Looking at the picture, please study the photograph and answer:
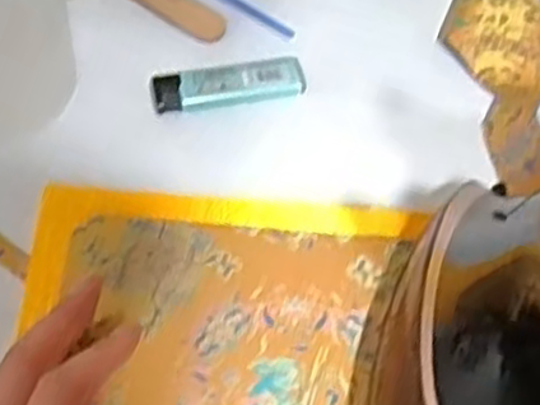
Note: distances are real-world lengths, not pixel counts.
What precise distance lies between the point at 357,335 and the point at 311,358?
24mm

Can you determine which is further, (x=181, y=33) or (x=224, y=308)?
(x=181, y=33)

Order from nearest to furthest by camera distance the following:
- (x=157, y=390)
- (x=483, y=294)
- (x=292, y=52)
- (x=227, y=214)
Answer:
1. (x=483, y=294)
2. (x=157, y=390)
3. (x=227, y=214)
4. (x=292, y=52)

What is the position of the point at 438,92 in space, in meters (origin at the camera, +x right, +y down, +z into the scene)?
(0.090, -0.059, 0.464)

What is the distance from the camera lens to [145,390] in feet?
1.234

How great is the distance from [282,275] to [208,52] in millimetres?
137

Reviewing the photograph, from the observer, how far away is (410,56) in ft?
1.552

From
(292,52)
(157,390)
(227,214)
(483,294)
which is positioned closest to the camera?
(483,294)

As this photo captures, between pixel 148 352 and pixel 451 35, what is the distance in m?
0.240

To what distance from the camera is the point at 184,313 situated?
39.2 cm

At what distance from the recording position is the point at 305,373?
38.4 cm

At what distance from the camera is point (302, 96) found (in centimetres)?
45.6

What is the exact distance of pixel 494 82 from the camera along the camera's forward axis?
1.547ft

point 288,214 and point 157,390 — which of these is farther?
point 288,214

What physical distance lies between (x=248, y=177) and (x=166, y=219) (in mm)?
49

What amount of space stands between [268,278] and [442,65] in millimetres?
160

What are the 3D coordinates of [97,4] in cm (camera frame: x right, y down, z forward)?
(-9.5, -10.9, 46.8)

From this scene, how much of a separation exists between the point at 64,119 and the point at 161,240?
0.291ft

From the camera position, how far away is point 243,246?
411 mm

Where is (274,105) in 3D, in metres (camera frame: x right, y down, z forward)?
(0.002, -0.051, 0.453)

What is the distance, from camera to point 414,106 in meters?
0.459

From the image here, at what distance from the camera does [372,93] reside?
18.13 inches

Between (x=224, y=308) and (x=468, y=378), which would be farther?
(x=224, y=308)
